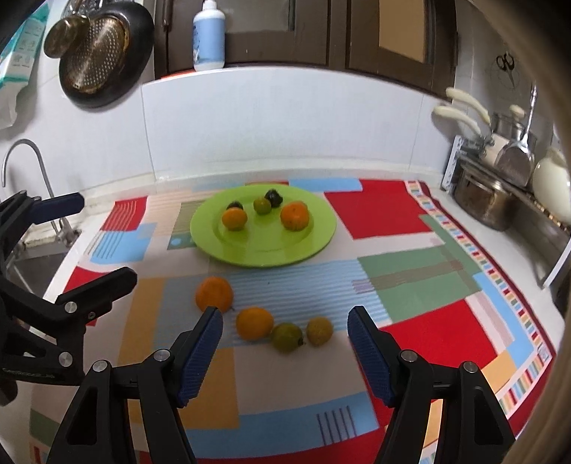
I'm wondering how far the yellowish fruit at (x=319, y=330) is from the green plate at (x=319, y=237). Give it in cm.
Estimated: 14.6 centimeters.
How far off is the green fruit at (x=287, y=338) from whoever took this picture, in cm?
Approximately 18.3 centimeters.
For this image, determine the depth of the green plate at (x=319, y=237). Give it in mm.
Somewhere near 311 millimeters.
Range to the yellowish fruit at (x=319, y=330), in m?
It's roughly 0.191 meters from the lens.
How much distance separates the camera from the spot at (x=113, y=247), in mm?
Roughly 303 millimeters from the viewpoint.
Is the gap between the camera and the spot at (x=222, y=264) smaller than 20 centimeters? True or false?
False
